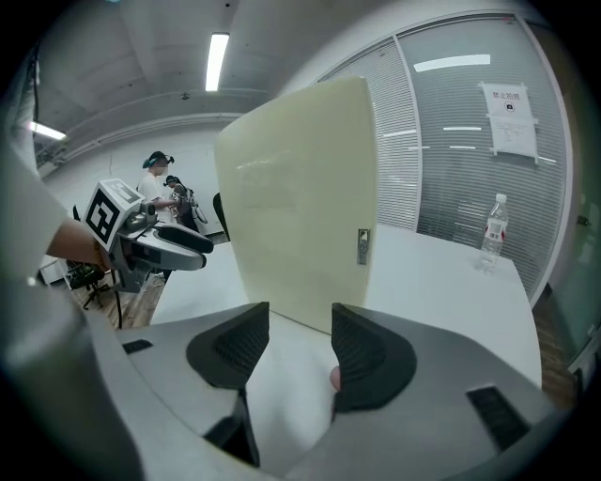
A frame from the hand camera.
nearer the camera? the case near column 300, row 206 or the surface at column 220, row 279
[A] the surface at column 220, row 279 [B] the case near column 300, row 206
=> [B] the case near column 300, row 206
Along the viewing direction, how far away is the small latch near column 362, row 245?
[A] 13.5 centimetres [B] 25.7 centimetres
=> [A] 13.5 centimetres
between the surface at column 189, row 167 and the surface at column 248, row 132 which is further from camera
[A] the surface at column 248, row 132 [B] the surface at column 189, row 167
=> [B] the surface at column 189, row 167
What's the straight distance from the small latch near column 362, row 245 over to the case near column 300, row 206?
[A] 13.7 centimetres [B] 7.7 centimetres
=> [B] 7.7 centimetres
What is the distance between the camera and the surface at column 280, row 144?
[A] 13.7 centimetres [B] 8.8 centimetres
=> [A] 13.7 centimetres
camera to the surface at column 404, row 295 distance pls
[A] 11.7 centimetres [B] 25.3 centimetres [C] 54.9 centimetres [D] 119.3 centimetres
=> [B] 25.3 centimetres
